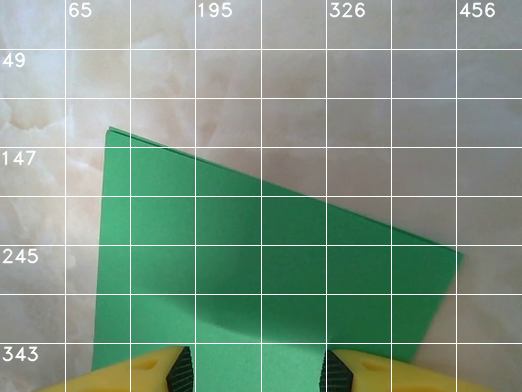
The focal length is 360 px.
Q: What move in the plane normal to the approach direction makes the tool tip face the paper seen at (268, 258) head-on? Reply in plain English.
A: Relative to where the gripper currently aims, the paper seen at (268, 258) lies 0.2 centimetres right and 2.5 centimetres up.
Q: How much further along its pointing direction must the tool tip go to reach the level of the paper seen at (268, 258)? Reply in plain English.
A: Only counting the approach direction, the paper seen at (268, 258) is forward of the fingertip plane by 1.0 centimetres.
